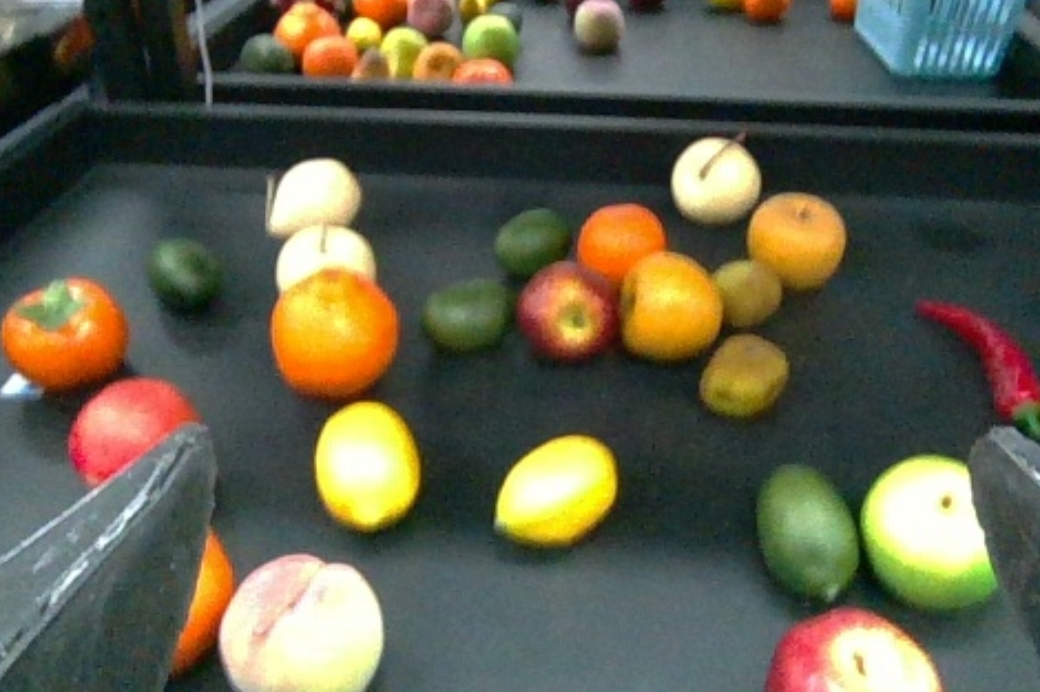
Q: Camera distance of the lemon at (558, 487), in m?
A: The depth of the lemon at (558, 487) is 0.56 m.
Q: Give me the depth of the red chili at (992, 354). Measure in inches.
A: The red chili at (992, 354) appears at a camera distance of 28 in.
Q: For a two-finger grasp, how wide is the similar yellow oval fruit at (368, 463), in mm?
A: The similar yellow oval fruit at (368, 463) has a width of 71 mm.
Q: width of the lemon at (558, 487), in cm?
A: The lemon at (558, 487) has a width of 9 cm.
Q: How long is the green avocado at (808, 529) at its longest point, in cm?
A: The estimated length of the green avocado at (808, 529) is 8 cm.
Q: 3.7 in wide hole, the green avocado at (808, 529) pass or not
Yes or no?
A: yes
